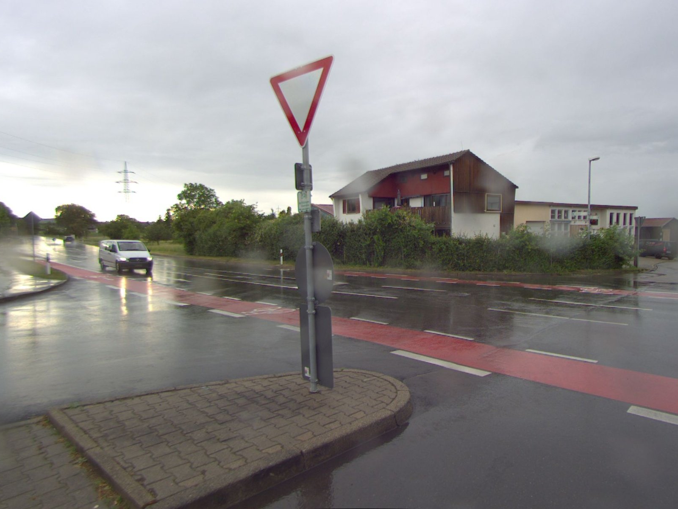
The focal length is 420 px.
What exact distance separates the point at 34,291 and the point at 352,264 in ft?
53.9

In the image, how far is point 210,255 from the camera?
3905cm

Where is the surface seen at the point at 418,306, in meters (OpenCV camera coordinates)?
(4.70, 2.92, 24.14)

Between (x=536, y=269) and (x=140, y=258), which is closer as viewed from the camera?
(x=536, y=269)

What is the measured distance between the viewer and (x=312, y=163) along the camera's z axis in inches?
161

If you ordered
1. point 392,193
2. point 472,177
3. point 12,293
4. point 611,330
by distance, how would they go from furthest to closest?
1. point 392,193
2. point 472,177
3. point 12,293
4. point 611,330

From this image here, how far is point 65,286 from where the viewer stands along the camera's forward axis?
52.2ft

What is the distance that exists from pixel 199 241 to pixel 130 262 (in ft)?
56.3

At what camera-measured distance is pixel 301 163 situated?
398 centimetres

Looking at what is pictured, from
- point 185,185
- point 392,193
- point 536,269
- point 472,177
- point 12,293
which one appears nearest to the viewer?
point 12,293

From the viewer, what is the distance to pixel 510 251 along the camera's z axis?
2206 centimetres

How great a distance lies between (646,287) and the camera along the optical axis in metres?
14.0

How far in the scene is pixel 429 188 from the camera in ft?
115

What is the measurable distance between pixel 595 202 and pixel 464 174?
19826 mm

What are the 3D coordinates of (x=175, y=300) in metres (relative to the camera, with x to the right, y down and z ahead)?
(-4.57, 1.25, 12.04)

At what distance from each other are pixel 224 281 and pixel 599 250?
3047 cm

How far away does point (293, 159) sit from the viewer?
3957mm

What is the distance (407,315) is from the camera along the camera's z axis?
25.2m

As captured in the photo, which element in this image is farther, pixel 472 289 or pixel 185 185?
pixel 185 185

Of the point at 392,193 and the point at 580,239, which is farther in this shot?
the point at 392,193

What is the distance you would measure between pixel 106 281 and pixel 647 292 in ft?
65.0

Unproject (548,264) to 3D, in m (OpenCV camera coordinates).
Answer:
(11.38, 0.51, 21.94)

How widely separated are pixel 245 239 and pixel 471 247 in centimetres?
2134
